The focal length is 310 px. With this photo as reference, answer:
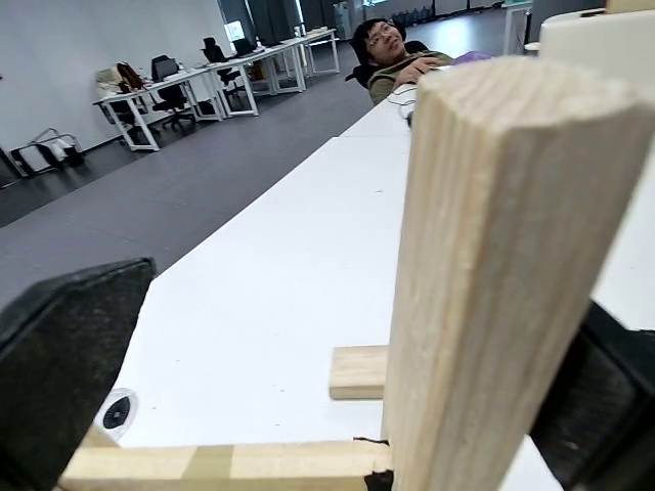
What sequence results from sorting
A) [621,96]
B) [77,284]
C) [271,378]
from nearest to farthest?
[621,96] → [77,284] → [271,378]

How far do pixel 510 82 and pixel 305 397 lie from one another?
0.242 meters

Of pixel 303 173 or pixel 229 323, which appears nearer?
pixel 229 323

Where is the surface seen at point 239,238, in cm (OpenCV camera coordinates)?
(-12.4, -2.9, 44.8)

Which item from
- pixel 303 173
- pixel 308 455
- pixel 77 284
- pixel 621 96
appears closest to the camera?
pixel 621 96

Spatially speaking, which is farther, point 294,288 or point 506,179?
point 294,288

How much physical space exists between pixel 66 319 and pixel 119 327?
0.016 metres

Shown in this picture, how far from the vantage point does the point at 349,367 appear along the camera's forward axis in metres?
0.237

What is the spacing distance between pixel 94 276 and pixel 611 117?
0.304 feet

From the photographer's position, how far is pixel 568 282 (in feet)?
0.144

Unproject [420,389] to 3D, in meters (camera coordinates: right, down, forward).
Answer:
(0.019, 0.026, 0.062)

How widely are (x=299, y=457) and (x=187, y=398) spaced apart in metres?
0.190

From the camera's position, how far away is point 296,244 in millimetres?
410

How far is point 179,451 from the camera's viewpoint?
4.70 inches

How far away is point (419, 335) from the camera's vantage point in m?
0.061

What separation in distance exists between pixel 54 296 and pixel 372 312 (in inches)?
10.14

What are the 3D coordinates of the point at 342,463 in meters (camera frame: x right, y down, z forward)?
(0.006, 0.070, 0.105)

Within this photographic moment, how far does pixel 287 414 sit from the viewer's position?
233 millimetres

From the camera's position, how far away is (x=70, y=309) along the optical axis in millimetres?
63

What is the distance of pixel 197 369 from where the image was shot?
282 millimetres

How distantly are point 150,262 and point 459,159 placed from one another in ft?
0.281

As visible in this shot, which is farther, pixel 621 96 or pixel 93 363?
pixel 93 363

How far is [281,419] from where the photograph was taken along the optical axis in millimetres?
230
